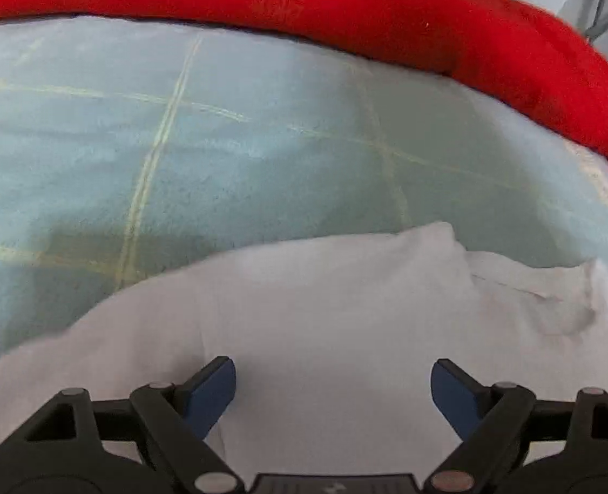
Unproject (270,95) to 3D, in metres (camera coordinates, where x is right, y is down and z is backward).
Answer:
(-0.026, -0.114, -0.291)

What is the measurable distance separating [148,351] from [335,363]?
0.241ft

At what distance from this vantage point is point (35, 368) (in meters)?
0.122

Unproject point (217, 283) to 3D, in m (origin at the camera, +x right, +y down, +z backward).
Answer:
(-0.036, 0.015, -0.165)

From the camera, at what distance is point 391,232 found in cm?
22.9

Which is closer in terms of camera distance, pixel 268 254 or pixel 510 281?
pixel 268 254

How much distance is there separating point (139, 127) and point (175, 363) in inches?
6.12

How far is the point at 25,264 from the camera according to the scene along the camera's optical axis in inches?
5.85

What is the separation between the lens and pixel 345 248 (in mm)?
202

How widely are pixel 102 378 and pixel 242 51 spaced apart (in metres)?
0.301

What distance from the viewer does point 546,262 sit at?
26.6 centimetres

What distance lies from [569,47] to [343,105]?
0.448 meters

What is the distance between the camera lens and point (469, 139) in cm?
34.9

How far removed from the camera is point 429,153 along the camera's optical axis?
0.304 meters

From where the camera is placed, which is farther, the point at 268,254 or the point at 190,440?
the point at 268,254

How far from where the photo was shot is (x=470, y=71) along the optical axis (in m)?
0.418

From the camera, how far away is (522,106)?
0.458 m

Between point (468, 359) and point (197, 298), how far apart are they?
0.128m

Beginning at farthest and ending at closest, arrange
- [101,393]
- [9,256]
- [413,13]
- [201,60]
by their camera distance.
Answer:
1. [413,13]
2. [201,60]
3. [9,256]
4. [101,393]

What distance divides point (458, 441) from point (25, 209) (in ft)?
0.751

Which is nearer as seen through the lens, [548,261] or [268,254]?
[268,254]

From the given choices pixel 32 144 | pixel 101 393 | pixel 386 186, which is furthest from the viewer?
pixel 386 186

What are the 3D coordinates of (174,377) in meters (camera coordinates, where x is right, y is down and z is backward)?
(-0.047, 0.046, -0.134)
